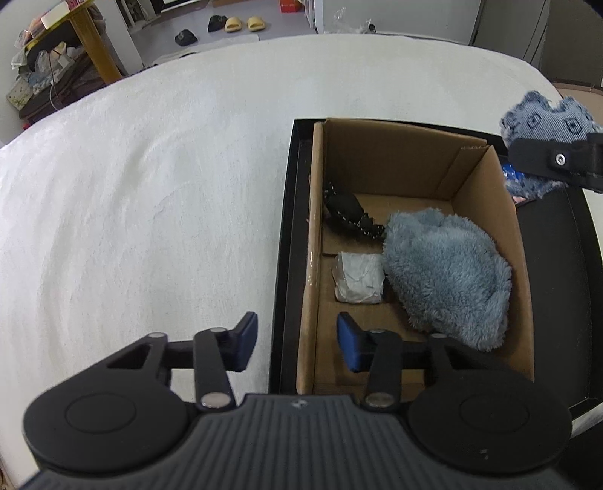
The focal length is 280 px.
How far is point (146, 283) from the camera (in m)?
0.270
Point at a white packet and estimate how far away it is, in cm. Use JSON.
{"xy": [358, 277], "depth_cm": 21.6}
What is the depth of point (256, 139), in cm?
33.7
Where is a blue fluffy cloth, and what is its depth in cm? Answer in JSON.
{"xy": [449, 275], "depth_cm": 16.1}
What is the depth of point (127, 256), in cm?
28.7
